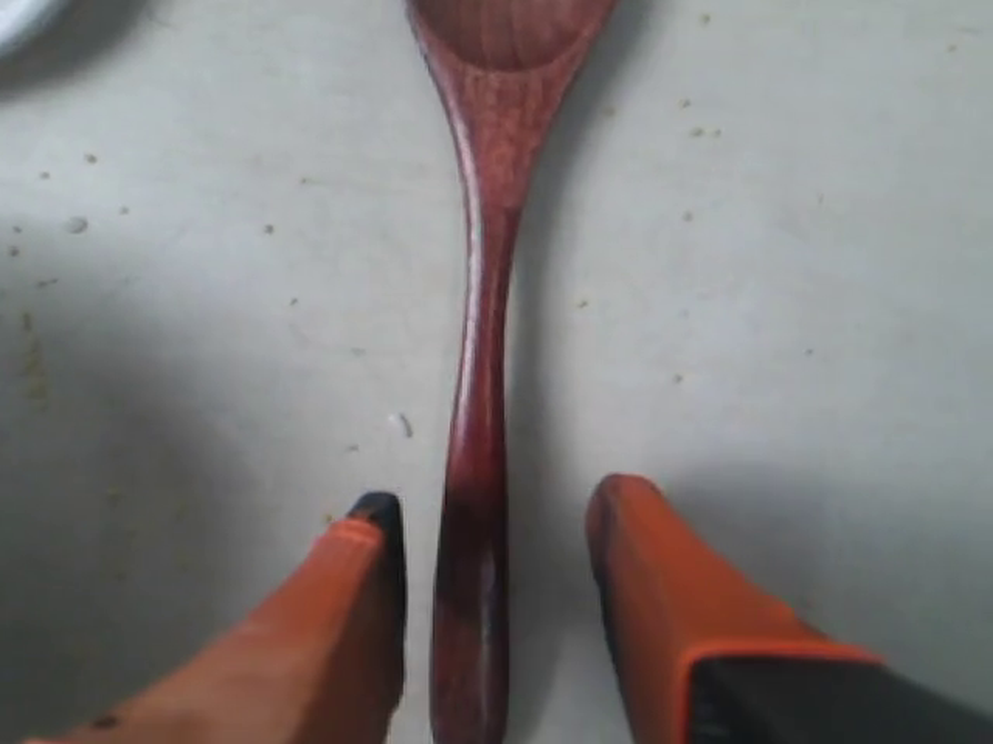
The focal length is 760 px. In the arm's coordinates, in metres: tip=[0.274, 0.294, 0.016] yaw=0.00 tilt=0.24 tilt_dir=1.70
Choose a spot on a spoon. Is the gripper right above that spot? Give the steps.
Spoon: pixel (505, 58)
Where the gripper would land: (505, 517)
Error right in the picture ≈ -0.002 m
Error up in the picture ≈ 0.080 m
Picture right, in the arm's axes = (cos(yaw), sin(yaw)) = (cos(0.00), sin(0.00)) = (1.000, 0.000)
Picture up, in the arm's axes = (-sin(yaw), cos(yaw)) = (0.000, 1.000)
Move = error right · picture right + error up · picture up = -0.002 · (1.000, 0.000) + 0.080 · (0.000, 1.000) = (-0.002, 0.080) m
Target = tip + move = (0.274, 0.294) + (-0.002, 0.080) = (0.272, 0.374) m
Distance to move = √((-0.002)² + 0.080²) = 0.080 m
Lined up (within 0.02 m)? 0.080 ≥ 0.02, so no
